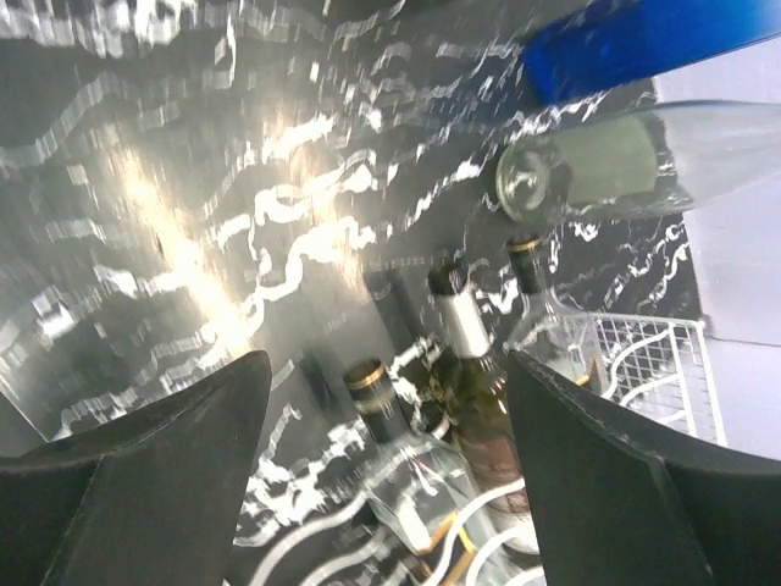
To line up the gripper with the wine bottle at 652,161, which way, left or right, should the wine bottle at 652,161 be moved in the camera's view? Left.
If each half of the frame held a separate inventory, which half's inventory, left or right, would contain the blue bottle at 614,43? Right.
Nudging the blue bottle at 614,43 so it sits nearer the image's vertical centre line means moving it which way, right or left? Left.
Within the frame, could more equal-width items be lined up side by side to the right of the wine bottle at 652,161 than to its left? No.
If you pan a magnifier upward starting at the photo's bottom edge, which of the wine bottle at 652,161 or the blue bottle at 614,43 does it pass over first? The wine bottle.
